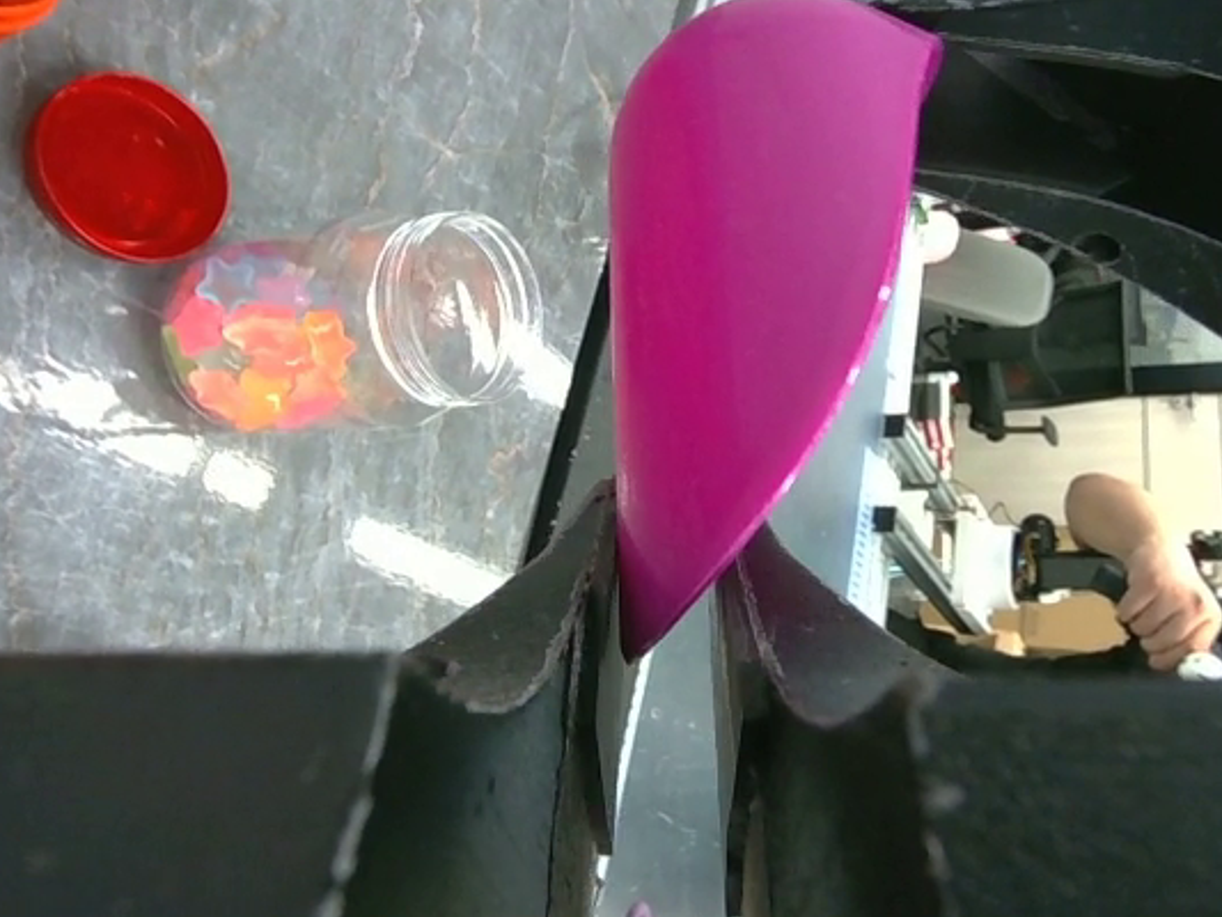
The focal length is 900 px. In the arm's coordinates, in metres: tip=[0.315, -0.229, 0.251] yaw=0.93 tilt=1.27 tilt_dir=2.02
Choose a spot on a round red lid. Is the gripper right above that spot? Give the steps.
Round red lid: at (124, 163)
Spot straight below the gripper: (27, 502)
Error right in the picture ≈ 0.018 m
Error up in the picture ≈ 0.117 m
Picture right, in the arm's axes = (cos(yaw), sin(yaw)) = (cos(0.93), sin(0.93)) = (0.598, 0.802)
Picture up, in the arm's axes = (-sin(yaw), cos(yaw)) = (-0.802, 0.598)
Move = error right × picture right + error up × picture up = 0.018 × (0.598, 0.802) + 0.117 × (-0.802, 0.598) = (-0.083, 0.084) m
Target = tip + move = (0.315, -0.229) + (-0.083, 0.084) = (0.232, -0.145) m
Distance to move = √((-0.083)² + 0.084²) = 0.118 m
Lined up (within 0.02 m)? 0.118 ≥ 0.02, so no
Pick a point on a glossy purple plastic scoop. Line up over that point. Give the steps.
Glossy purple plastic scoop: at (766, 124)
Spot straight below the gripper: (27, 502)
Error right in the picture ≈ -0.024 m, ignoring height (the point only appears right of the landing spot because of the viewpoint)
Error up in the picture ≈ 0.048 m
Picture right, in the arm's axes = (cos(yaw), sin(yaw)) = (cos(0.93), sin(0.93)) = (0.598, 0.802)
Picture up, in the arm's axes = (-sin(yaw), cos(yaw)) = (-0.802, 0.598)
Move = error right × picture right + error up × picture up = -0.024 × (0.598, 0.802) + 0.048 × (-0.802, 0.598) = (-0.053, 0.009) m
Target = tip + move = (0.315, -0.229) + (-0.053, 0.009) = (0.262, -0.220) m
Distance to move = √((-0.053)² + 0.009²) = 0.054 m
Lined up before moving (within 0.02 m)? 0.054 ≥ 0.02, so no
